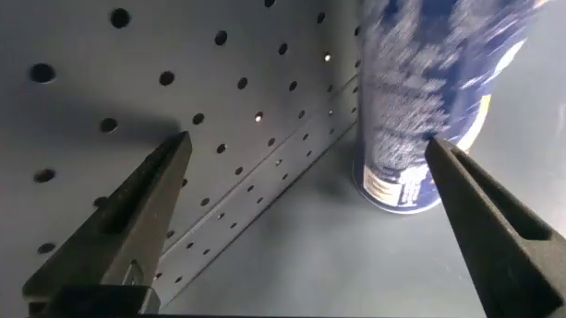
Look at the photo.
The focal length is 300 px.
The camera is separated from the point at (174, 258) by 17 centimetres.
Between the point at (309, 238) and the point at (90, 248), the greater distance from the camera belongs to the point at (309, 238).
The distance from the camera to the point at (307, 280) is 19 centimetres.
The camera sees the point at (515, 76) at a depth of 25 centimetres.
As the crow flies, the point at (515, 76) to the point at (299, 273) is 24 centimetres.
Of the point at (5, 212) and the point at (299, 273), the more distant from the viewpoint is the point at (299, 273).
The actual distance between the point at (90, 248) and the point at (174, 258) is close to 11 centimetres.
